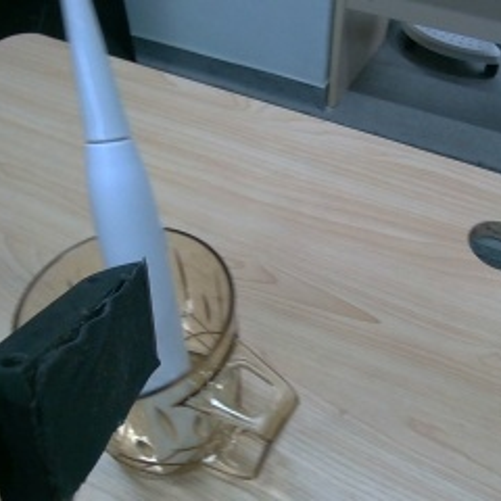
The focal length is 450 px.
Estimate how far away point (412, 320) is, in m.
0.29
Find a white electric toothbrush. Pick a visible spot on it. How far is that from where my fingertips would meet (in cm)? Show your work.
Where the fingertips would meet: at (354, 285), depth ≈ 11.2 cm
White electric toothbrush: at (130, 232), depth ≈ 16.3 cm
Ahead = object depth − fingertip depth = 16.3 − 11.2 = 5.1 cm
Right of the fingertips ≈ -7.6 cm
Down from the fingertips ≈ -1.5 cm
Distance = √(ahead² + right² + down²) = √(5.1² + (-7.6)² + (-1.5)²) = 9.3 cm
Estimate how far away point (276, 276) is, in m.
0.30
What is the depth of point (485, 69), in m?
1.74
